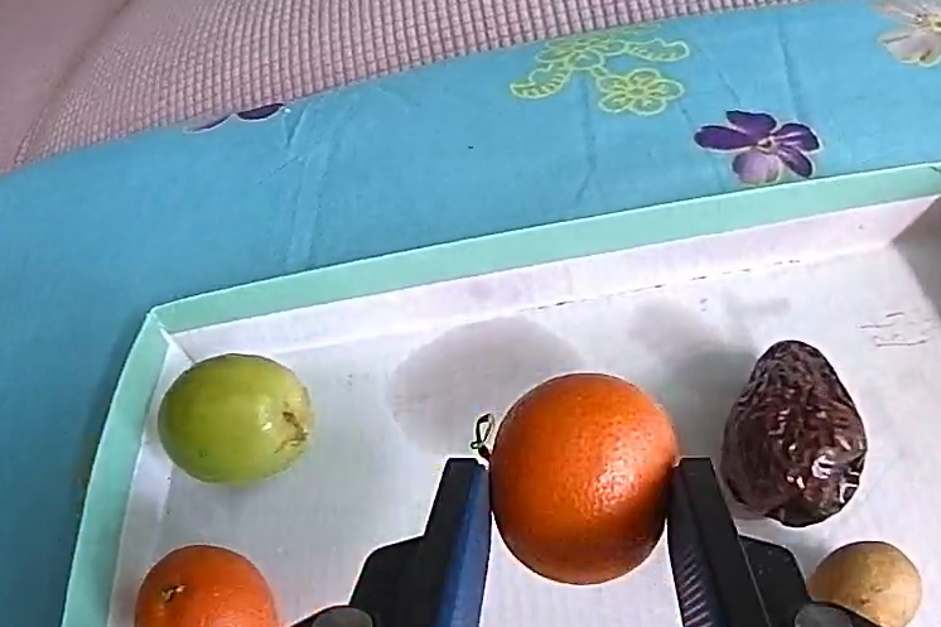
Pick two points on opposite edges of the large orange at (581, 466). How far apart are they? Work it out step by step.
Real span ≈ 3.6 cm
Edges: (559, 583), (600, 373)
Span in the image = √((600 - 559)² + (583 - 373)²) = 214 px
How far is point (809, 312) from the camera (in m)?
0.238
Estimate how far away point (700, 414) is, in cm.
21.9
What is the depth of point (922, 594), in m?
0.171
